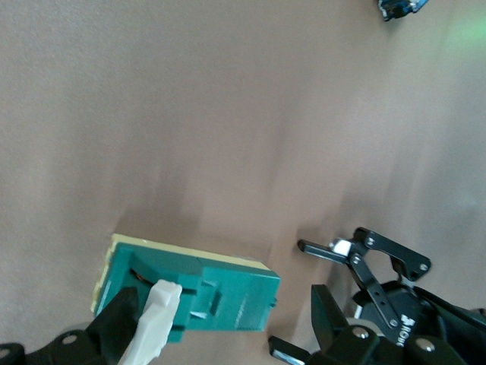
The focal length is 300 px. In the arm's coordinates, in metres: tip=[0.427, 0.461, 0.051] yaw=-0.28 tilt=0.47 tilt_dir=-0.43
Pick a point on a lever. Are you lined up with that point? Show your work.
Lever: at (156, 323)
Spot straight below the gripper: (210, 273)
Error right in the image ≈ -0.041 m
Error up in the image ≈ 0.003 m
Image right, in the arm's axes = (cos(yaw), sin(yaw)) = (cos(-0.28), sin(-0.28)) = (0.961, -0.276)
Image up, in the arm's axes = (-sin(yaw), cos(yaw)) = (0.276, 0.961)
Move = error right × image right + error up × image up = -0.041 × (0.961, -0.276) + 0.003 × (0.276, 0.961) = (-0.039, 0.014) m
Target = tip + move = (0.427, 0.461) + (-0.039, 0.014) = (0.388, 0.475) m
Length of the move = √((-0.039)² + 0.014²) = 0.041 m
Lined up (within 0.02 m)? 0.041 ≥ 0.02, so no
